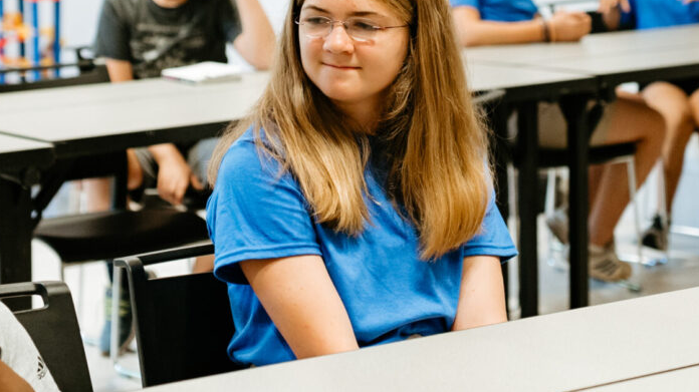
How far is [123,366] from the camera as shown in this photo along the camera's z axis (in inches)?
143

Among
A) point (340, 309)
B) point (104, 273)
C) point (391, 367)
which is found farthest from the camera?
point (104, 273)

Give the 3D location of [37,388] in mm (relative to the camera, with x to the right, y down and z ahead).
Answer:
(-359, 222, 1585)

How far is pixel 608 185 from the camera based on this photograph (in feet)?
14.9

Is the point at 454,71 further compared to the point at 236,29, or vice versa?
the point at 236,29

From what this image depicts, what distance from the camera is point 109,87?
362 centimetres

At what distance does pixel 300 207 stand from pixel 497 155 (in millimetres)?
1743

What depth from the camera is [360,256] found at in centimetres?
175

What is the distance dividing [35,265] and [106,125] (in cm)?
204

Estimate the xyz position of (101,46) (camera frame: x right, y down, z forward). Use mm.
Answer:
(-752, -455, 4162)

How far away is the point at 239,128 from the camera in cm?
185

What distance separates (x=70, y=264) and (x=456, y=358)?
1.95 m

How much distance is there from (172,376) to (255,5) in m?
2.43

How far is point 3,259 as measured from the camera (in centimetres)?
281

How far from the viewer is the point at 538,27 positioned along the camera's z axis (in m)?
4.34

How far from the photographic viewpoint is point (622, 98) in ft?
14.4

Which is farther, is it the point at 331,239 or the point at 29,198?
the point at 29,198

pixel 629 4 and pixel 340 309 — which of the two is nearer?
pixel 340 309

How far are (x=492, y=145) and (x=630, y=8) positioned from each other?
217cm

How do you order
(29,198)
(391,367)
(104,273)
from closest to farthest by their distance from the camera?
(391,367), (29,198), (104,273)

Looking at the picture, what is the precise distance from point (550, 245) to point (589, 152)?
3.33 feet

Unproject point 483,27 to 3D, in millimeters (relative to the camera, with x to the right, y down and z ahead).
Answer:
(416, -524, 4300)

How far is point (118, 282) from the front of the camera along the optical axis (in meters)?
2.99
